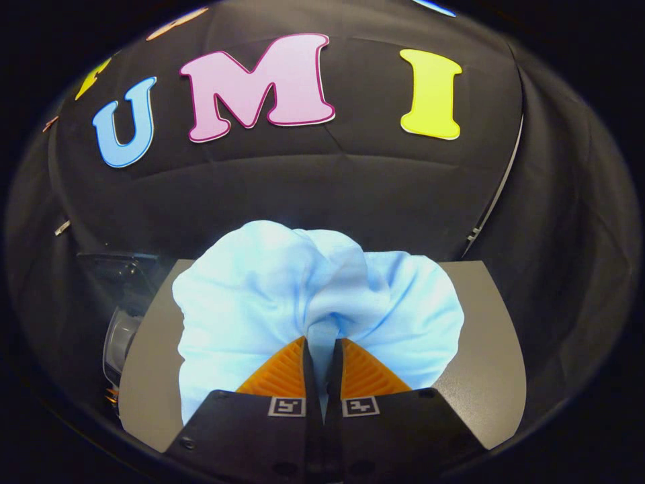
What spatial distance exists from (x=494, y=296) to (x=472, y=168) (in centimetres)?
44.1

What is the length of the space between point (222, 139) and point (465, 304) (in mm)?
567

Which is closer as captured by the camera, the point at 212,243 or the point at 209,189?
the point at 209,189

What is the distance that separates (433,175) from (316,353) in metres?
0.518

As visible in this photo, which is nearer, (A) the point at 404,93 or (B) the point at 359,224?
(A) the point at 404,93

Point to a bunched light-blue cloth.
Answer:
(267,296)

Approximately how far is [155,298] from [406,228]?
0.585 metres

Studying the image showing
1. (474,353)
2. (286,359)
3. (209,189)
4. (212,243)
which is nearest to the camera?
(286,359)

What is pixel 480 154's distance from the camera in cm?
40.5

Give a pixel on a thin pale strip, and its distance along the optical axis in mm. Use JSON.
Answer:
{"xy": [498, 188], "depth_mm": 456}

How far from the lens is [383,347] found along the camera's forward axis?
12.5 centimetres

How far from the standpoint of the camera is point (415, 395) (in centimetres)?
5.9

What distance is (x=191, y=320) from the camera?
139 mm

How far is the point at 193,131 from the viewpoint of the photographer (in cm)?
40.1

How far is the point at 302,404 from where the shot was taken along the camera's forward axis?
0.060m

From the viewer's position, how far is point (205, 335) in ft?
0.430

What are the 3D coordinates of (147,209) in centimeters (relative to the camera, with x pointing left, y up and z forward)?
(56.9, 12.9, 54.2)

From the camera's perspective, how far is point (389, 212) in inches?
21.55

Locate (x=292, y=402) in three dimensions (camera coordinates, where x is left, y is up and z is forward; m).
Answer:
(0.012, -0.069, 0.060)
